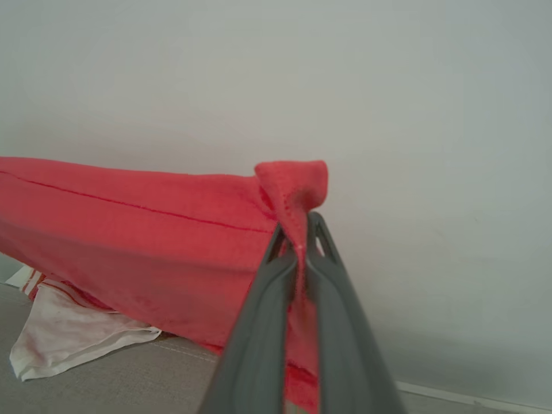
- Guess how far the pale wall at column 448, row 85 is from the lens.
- 20.1 cm
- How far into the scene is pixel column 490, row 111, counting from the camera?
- 20.3 cm
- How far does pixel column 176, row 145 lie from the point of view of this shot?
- 28.9 cm
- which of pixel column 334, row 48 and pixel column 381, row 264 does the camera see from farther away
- pixel column 381, row 264
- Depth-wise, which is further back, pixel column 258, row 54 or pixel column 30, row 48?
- pixel column 30, row 48
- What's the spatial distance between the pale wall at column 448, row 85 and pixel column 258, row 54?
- 14.9 cm
